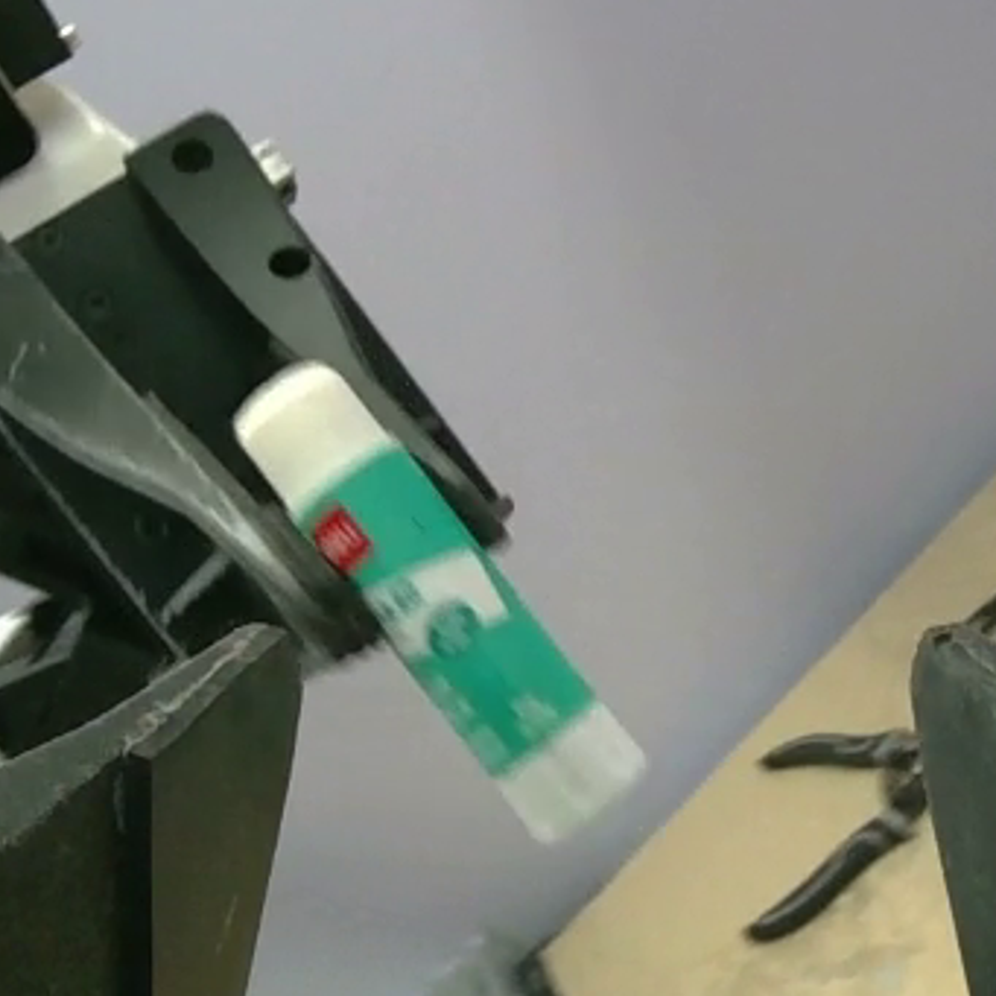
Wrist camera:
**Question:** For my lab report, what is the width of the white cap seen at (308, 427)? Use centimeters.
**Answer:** 1.7 cm.

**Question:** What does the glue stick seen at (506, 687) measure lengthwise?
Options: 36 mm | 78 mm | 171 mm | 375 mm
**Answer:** 78 mm

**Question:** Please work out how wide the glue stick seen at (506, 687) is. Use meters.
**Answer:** 0.018 m.

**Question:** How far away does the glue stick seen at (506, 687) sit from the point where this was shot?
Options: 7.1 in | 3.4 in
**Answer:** 7.1 in

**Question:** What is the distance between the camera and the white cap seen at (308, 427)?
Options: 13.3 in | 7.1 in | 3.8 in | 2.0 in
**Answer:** 7.1 in

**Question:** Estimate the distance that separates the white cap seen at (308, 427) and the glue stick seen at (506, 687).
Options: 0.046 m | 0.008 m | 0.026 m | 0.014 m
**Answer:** 0.046 m

